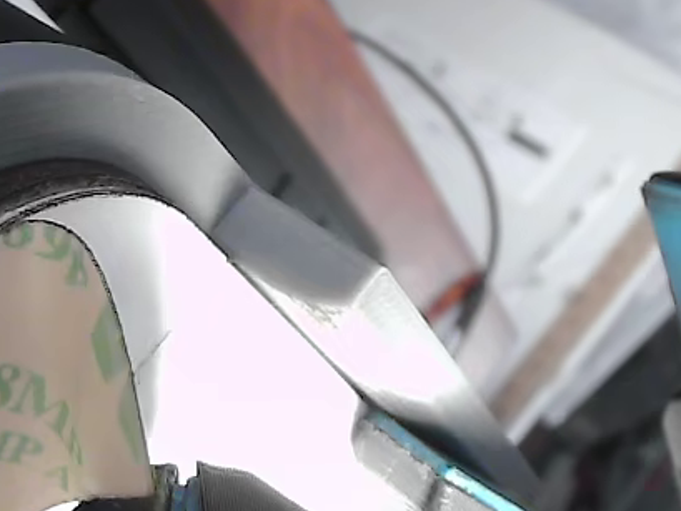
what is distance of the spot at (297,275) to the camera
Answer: ~12.7 centimetres
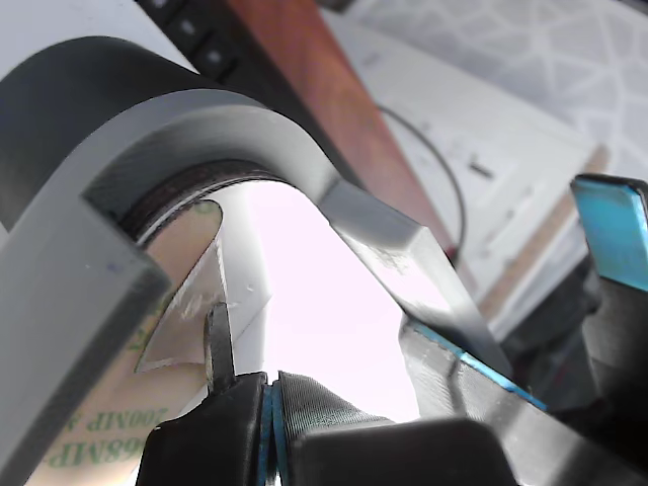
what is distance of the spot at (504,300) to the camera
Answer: ~159.3 centimetres
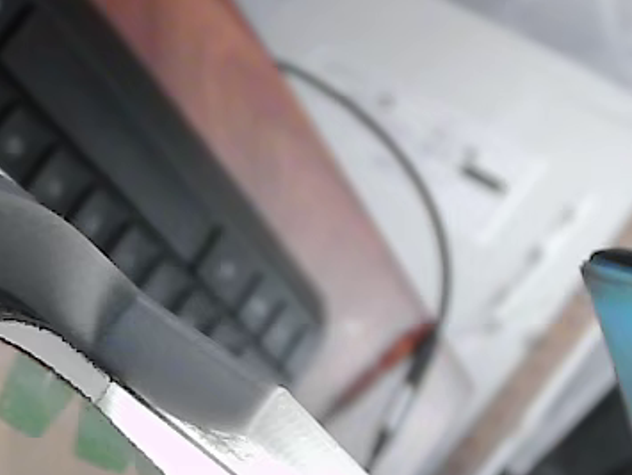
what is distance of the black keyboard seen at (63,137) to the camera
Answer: ~54.4 centimetres
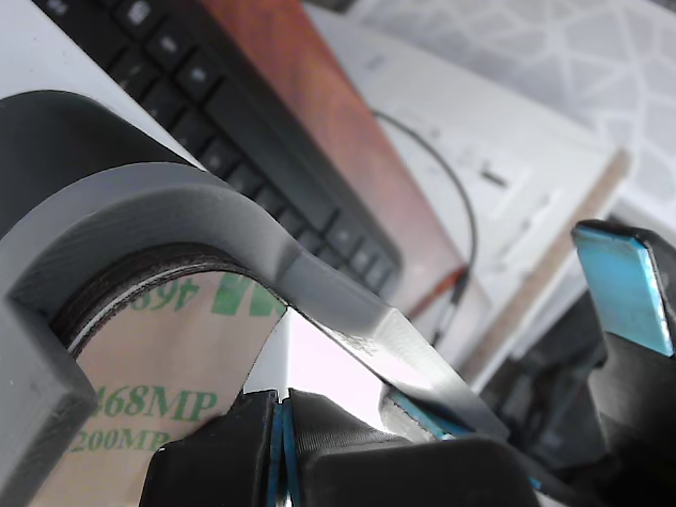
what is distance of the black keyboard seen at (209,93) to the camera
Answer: ~48.9 centimetres
